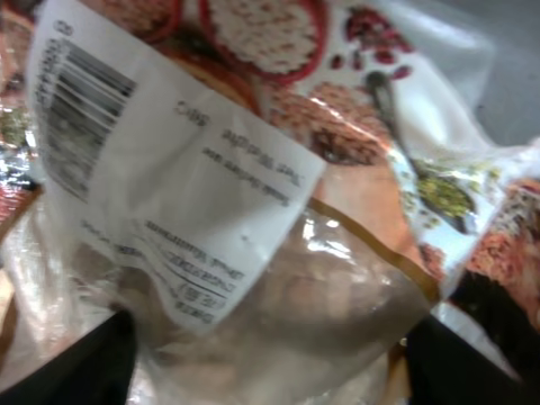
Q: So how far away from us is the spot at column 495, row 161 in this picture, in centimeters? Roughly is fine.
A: 9 centimeters.
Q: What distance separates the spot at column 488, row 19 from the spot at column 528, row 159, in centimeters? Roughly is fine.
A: 3 centimeters.
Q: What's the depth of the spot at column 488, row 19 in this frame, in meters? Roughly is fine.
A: 0.08 meters.
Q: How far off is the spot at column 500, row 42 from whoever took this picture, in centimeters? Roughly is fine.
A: 8 centimeters.
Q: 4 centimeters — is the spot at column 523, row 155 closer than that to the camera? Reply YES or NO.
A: NO.
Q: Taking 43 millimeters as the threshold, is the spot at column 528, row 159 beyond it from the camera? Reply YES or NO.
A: YES.
